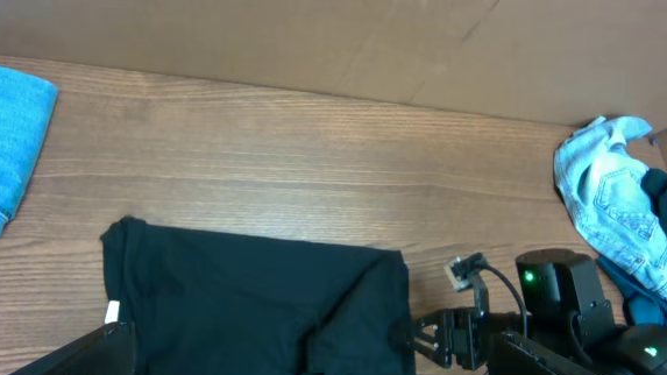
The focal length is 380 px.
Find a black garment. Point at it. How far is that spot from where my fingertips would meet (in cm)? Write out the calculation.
Where the fingertips would meet: at (310, 344), depth ≈ 9.5 cm
Black garment: at (268, 316), depth ≈ 49.5 cm
Ahead = object depth - fingertip depth = 49.5 - 9.5 = 40.0 cm
Right of the fingertips ≈ -6.0 cm
Down from the fingertips ≈ 10.5 cm
Distance = sqrt(ahead^2 + right^2 + down^2) = sqrt(40.0^2 + (-6.0)^2 + 10.5^2) = 41.8 cm
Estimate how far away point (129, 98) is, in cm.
53.7
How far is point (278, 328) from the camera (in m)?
0.49
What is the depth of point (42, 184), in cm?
47.0
